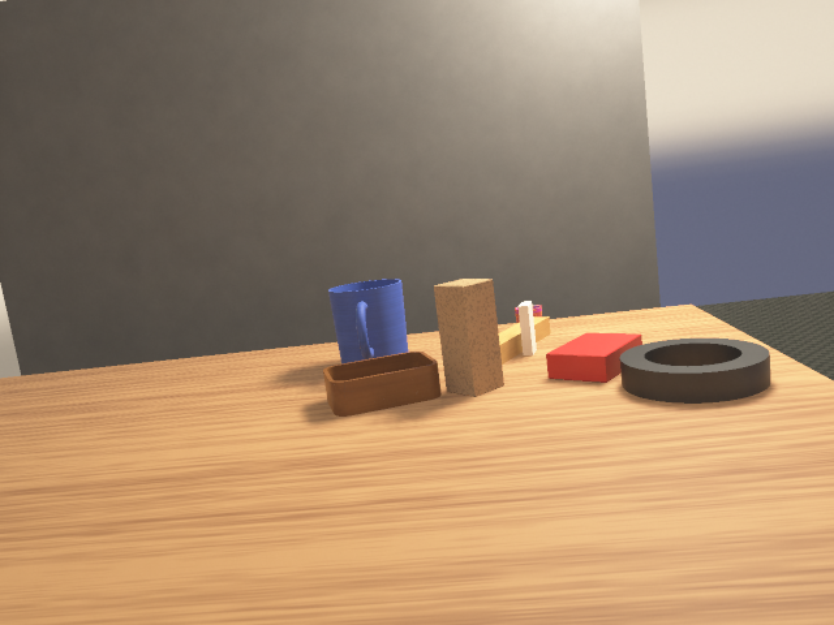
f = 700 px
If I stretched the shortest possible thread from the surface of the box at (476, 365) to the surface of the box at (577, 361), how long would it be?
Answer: 4.2 centimeters
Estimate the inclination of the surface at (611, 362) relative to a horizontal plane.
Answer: 90°
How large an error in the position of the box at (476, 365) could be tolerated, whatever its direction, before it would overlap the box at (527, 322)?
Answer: 9.5 centimeters
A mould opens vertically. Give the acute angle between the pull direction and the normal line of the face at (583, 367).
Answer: 90°
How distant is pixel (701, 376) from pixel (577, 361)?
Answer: 12.1 centimeters
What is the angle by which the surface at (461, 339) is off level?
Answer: 89°
